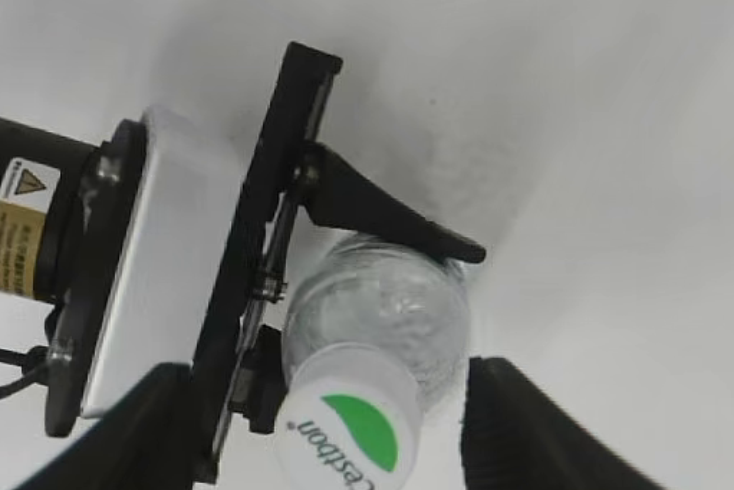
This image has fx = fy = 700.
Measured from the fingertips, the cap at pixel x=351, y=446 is 3.9 centimetres away.
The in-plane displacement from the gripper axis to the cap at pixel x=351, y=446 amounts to 0.5 centimetres right and 2.8 centimetres down.
